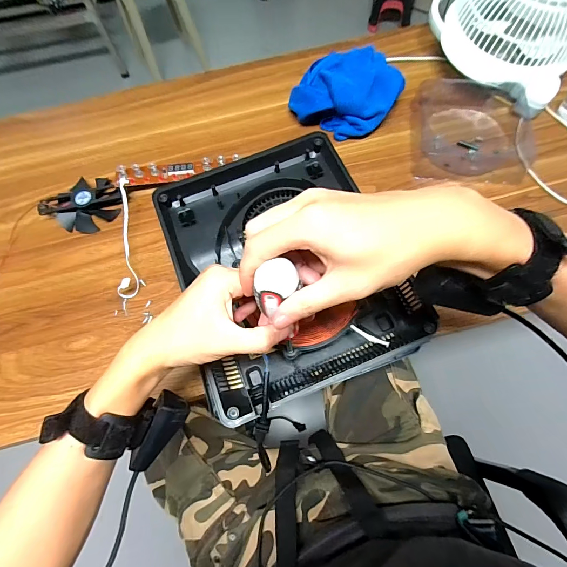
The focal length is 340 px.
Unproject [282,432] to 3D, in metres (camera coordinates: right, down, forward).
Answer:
(-0.003, 0.462, 1.055)

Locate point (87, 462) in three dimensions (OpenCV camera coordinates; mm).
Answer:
(-154, 141, 268)

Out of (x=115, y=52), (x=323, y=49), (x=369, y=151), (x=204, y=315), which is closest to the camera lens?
(x=204, y=315)

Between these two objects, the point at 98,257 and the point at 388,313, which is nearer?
the point at 388,313

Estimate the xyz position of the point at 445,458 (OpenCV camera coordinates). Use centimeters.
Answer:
(25.3, 27.2, 53.1)

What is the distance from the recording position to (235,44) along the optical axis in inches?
81.19

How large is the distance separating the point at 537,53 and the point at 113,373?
2.479 ft

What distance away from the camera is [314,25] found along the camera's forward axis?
79.65 inches

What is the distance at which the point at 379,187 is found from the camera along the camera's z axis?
1.803 feet

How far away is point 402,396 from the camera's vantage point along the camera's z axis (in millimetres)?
573

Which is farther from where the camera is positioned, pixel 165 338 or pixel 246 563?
pixel 246 563

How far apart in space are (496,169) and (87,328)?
2.193 ft

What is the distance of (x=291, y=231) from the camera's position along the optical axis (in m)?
0.21

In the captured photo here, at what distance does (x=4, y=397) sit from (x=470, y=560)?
0.57m

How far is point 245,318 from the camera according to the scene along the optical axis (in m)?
0.32

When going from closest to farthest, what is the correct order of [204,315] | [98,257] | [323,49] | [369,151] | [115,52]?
[204,315], [98,257], [369,151], [323,49], [115,52]

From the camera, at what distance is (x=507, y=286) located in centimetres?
22.6

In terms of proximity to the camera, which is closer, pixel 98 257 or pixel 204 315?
pixel 204 315

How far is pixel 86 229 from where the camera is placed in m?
0.54

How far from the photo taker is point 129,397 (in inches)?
10.91

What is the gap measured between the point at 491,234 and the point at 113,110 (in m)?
0.70

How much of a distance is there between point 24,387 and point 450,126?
0.79 meters

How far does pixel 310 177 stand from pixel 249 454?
0.47 m
